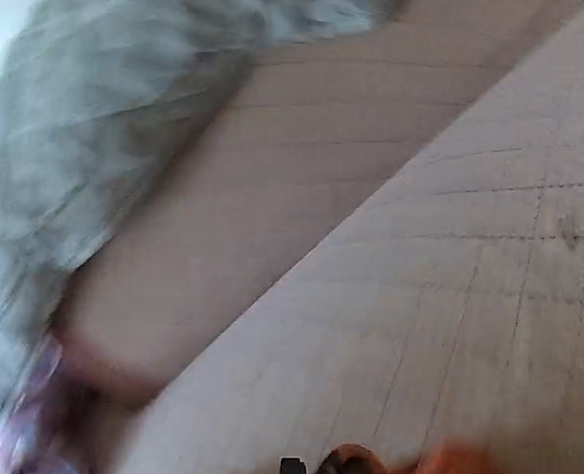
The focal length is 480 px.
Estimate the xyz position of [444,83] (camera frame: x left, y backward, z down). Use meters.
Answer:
(-0.132, -0.396, -0.143)

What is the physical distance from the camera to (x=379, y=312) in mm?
314

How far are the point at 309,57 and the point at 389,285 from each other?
20.8cm

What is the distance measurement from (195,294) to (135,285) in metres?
0.070

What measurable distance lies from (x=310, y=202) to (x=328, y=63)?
0.139 meters

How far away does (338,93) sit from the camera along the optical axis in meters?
0.408

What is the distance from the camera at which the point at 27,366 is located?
0.539m

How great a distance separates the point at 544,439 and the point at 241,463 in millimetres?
239

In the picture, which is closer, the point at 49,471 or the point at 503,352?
the point at 503,352

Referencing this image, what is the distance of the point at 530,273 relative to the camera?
235mm

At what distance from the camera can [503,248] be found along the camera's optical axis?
259mm

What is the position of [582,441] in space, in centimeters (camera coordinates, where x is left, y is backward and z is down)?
(-12.6, -16.3, 8.2)

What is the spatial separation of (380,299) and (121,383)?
44.4 cm

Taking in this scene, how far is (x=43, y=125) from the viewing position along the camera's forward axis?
430 mm

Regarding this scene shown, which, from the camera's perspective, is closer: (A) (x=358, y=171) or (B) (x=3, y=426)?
(A) (x=358, y=171)

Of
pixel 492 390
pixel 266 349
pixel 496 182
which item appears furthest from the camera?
pixel 266 349

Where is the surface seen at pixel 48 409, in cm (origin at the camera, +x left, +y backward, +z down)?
(33.9, -56.0, 21.9)

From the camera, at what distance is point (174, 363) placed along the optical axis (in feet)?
1.786

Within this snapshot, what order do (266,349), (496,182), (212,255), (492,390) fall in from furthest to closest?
(212,255)
(266,349)
(496,182)
(492,390)

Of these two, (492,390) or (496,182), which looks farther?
(496,182)

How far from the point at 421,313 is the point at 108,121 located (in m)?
0.297

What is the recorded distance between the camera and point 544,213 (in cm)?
24.8

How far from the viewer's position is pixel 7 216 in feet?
1.498
